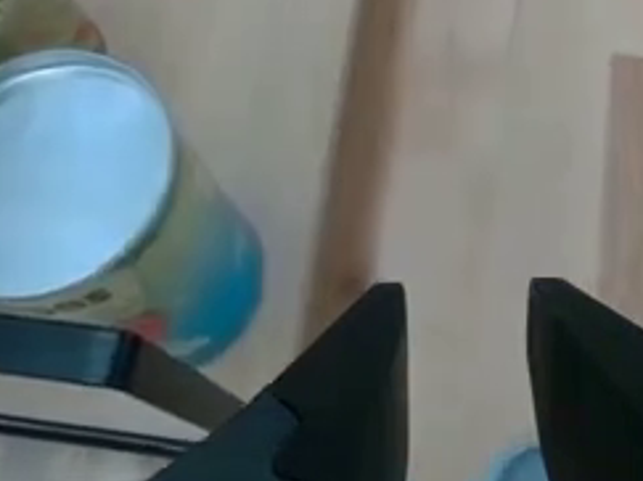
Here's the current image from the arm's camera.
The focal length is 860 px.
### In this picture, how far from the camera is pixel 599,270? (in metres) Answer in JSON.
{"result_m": 0.332}

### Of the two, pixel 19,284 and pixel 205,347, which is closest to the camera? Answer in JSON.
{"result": "pixel 19,284"}

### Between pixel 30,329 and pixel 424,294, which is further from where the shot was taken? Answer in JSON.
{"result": "pixel 424,294"}

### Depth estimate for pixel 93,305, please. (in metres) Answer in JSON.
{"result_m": 0.219}

